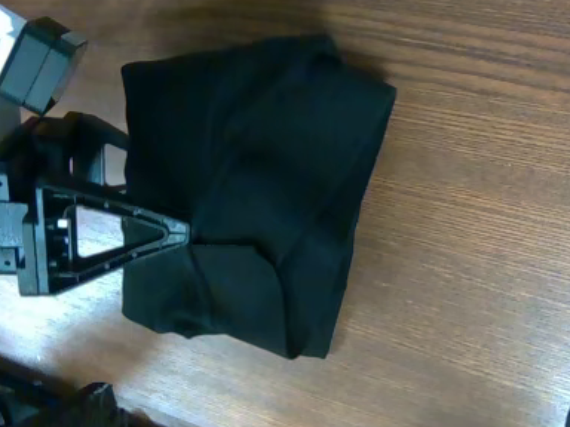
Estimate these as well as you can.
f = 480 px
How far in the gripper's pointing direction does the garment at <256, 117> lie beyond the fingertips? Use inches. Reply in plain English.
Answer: The along-axis distance from the fingertips to the garment at <256, 117> works out to 8.8 inches.
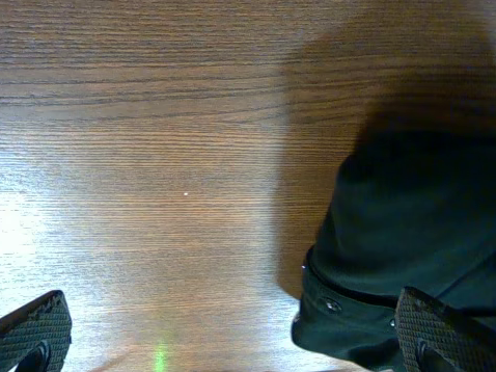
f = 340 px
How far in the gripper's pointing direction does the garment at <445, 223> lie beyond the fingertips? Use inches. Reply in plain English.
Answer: The along-axis distance from the fingertips to the garment works out to 2.8 inches.
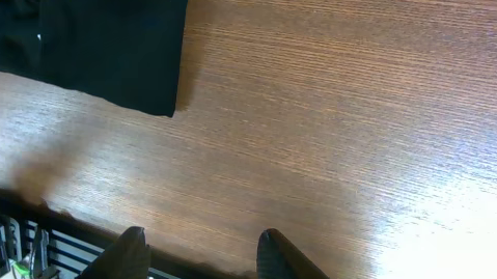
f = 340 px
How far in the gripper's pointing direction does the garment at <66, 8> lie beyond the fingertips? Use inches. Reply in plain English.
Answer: The along-axis distance from the fingertips to the garment at <66, 8> works out to 10.3 inches.
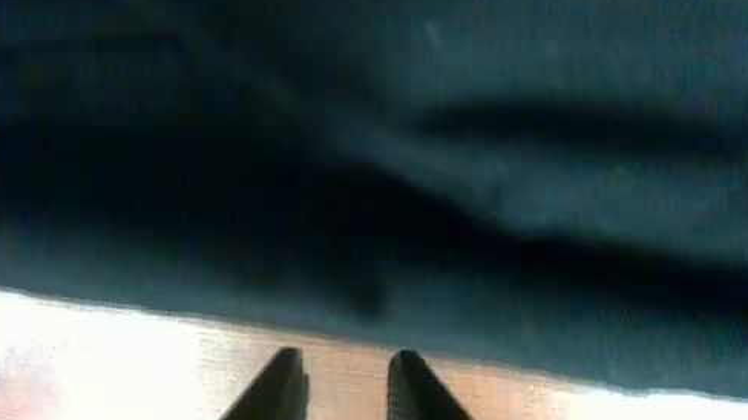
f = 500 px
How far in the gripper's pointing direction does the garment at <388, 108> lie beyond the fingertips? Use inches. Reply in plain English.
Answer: The along-axis distance from the fingertips to the garment works out to 1.9 inches.
